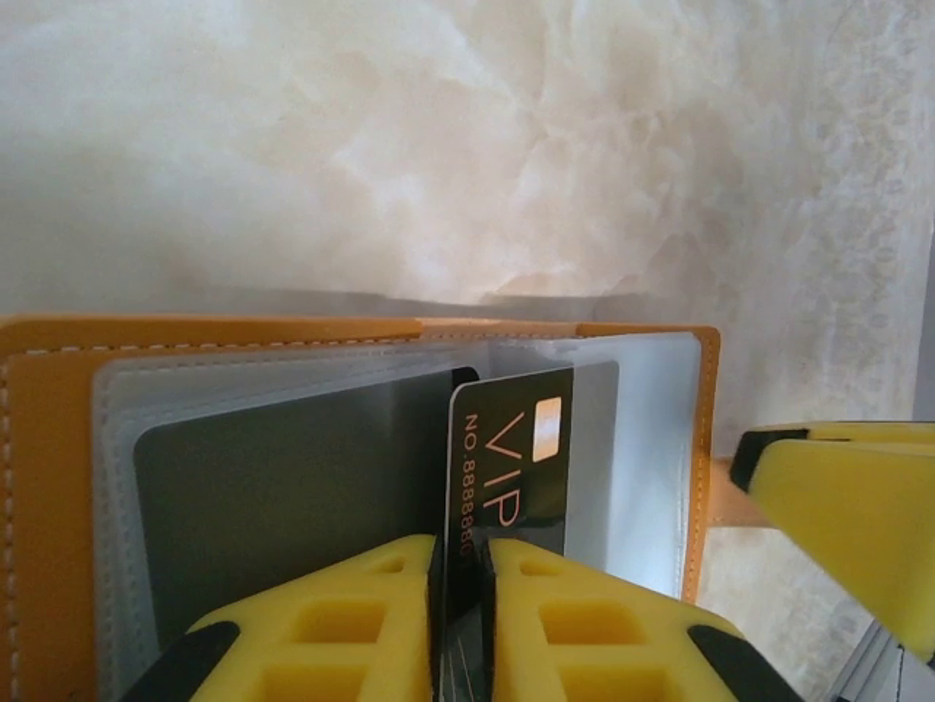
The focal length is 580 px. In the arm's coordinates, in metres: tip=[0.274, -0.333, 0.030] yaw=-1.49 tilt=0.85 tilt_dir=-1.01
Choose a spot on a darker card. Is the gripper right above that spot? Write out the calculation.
Darker card: at (292, 512)
Where the gripper would land: (462, 565)
Offset right in the image ~ -0.025 m
Offset up in the image ~ 0.013 m
Image right, in the arm's axes = (cos(yaw), sin(yaw)) = (cos(-1.49), sin(-1.49)) = (0.081, -0.997)
Image up, in the arm's axes = (-sin(yaw), cos(yaw)) = (0.997, 0.081)
Move = offset right * image right + offset up * image up = -0.025 * (0.081, -0.997) + 0.013 * (0.997, 0.081) = (0.011, 0.026) m
New position = tip + move = (0.274, -0.333) + (0.011, 0.026) = (0.285, -0.307) m
Length of the move = sqrt(0.011**2 + 0.026**2) = 0.028 m
Lined up (within 0.02 m)? 0.028 >= 0.02, so no
